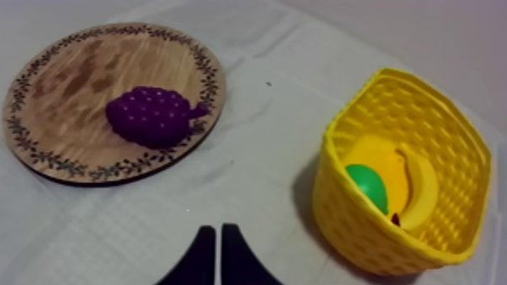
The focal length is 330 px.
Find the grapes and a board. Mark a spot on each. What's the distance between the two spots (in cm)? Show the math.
Grapes: at (150, 115), depth: about 31.9 cm
Board: at (64, 84), depth: about 39.7 cm
Difference in the image plane: about 15.7 cm
Depth difference = 39.7 - 31.9 = 7.8 cm
Total distance = sqrt(difference in the image plane^2 + depth difference^2) = sqrt(15.7^2 + 7.8^2) = 17.5 cm
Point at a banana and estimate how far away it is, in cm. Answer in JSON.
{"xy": [422, 182], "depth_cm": 34.7}
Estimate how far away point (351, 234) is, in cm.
26.7
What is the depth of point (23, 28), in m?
0.461
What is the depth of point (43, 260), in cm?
26.6
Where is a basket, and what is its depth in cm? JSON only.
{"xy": [352, 226], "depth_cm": 25.9}
